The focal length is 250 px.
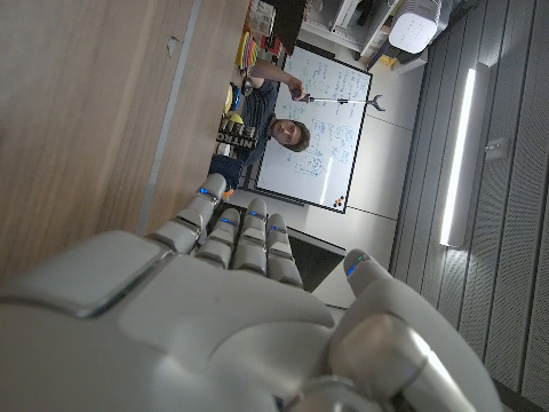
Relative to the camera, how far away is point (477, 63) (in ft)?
5.507

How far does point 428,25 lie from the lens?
66.41 inches

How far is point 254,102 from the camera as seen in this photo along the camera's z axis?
1.622 metres

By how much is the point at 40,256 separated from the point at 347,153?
84.92 inches

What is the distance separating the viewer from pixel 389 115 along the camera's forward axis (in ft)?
7.915

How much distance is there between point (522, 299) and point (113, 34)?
5.866 feet

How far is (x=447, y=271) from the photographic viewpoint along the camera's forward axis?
66.07 inches

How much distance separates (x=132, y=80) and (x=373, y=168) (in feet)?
8.028

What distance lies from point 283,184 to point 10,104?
76.95 inches

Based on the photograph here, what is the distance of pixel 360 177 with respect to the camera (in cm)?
237.1

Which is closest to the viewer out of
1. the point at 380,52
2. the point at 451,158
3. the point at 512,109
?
the point at 512,109

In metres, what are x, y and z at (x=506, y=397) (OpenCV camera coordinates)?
(1.181, 0.902, 1.157)

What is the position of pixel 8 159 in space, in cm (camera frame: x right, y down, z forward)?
(-11.1, -1.8, 12.0)

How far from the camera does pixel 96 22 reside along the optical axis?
15.2 centimetres

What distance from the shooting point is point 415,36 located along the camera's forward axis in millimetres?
1798

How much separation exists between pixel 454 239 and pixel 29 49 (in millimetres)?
2003

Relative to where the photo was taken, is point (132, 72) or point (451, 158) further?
point (451, 158)

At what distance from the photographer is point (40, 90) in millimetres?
128

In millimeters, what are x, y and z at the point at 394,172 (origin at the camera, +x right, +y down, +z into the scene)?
(1189, -309, 2403)

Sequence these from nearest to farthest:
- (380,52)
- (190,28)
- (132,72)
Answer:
(132,72) < (190,28) < (380,52)

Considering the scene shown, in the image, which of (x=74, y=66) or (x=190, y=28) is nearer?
(x=74, y=66)

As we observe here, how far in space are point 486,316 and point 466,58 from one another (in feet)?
5.975

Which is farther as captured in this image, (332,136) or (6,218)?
(332,136)
